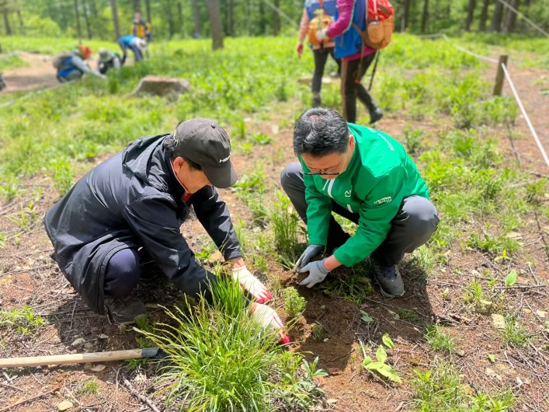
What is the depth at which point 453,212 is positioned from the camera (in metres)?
3.15

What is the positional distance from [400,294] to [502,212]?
1.36m

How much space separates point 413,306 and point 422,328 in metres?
0.17

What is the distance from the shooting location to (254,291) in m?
2.23

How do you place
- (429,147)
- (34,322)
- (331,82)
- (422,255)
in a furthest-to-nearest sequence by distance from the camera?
1. (331,82)
2. (429,147)
3. (422,255)
4. (34,322)

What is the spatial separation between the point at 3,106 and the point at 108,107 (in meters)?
2.43

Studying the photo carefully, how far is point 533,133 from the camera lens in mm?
3678

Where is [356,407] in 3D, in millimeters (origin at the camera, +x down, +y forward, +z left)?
(918, 1882, -371)

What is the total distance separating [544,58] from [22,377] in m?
10.2

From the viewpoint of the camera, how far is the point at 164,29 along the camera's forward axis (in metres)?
40.3

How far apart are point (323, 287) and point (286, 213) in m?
0.58

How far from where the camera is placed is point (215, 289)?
2.02 meters

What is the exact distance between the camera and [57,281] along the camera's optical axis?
2676 millimetres

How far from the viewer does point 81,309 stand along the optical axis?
244 centimetres

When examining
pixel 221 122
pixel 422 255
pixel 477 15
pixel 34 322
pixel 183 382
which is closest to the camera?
pixel 183 382

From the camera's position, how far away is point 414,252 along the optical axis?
111 inches

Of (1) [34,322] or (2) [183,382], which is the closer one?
(2) [183,382]

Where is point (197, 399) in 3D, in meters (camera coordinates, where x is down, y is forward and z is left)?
(0.82, 1.76, 0.33)

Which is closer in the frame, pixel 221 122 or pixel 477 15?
pixel 221 122

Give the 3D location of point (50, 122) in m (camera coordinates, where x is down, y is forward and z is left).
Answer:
(-1.10, 5.41, 2.95)

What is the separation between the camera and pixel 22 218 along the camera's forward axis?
3.31m

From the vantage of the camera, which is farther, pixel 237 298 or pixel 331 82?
pixel 331 82

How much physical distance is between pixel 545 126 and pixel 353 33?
8.83ft
